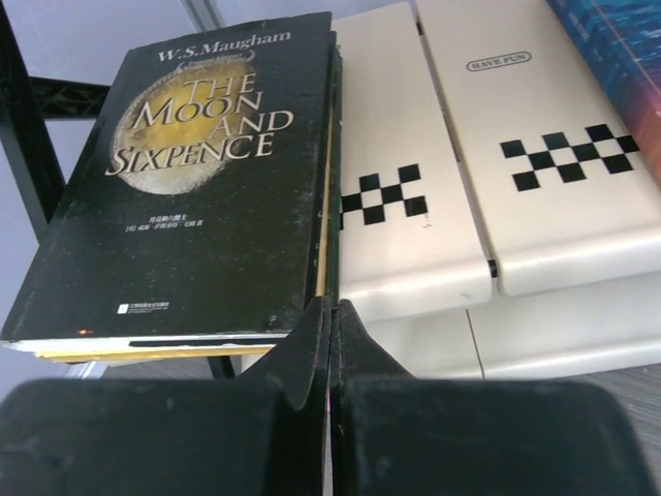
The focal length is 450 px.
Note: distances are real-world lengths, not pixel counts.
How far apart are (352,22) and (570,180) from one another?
21.2cm

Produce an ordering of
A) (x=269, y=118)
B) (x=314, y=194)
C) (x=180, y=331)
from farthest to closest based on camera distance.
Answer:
(x=269, y=118), (x=314, y=194), (x=180, y=331)

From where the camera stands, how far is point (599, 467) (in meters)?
0.030

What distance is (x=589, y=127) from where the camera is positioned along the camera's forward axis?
253mm

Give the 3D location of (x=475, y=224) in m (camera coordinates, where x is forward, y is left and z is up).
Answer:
(0.242, -0.079, 0.013)

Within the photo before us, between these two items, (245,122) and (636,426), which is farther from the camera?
(636,426)

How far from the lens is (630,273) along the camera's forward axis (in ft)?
0.712

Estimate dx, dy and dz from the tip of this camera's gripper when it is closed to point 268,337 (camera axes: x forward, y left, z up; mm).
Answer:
(30, 25, -16)

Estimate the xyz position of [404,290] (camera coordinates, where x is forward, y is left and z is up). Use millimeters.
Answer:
(228, -38, -22)

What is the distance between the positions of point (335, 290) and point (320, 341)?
0.124 meters

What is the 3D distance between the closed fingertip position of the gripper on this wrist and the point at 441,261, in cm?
10.0

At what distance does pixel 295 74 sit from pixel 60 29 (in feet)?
1.143

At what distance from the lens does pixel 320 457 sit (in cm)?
6.2

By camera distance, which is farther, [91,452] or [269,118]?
[269,118]

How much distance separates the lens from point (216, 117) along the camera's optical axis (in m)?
0.254

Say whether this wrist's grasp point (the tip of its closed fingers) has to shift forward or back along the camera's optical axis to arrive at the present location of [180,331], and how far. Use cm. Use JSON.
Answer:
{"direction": "forward", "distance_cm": 3.9}

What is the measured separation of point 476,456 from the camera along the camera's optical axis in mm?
30

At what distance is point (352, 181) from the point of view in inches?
10.84

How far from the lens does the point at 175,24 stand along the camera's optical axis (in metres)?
0.586

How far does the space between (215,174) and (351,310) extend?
13.2 cm

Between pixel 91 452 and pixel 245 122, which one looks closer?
pixel 91 452

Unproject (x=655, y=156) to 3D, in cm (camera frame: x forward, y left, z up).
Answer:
(21.9, -16.3, 4.6)

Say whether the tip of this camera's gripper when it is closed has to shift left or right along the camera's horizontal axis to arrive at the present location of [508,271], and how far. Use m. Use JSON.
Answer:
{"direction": "right", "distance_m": 0.089}

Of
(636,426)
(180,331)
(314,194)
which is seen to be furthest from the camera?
(636,426)

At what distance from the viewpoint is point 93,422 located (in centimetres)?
3.2

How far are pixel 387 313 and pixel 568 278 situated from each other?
0.300ft

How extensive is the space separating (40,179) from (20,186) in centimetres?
1.1
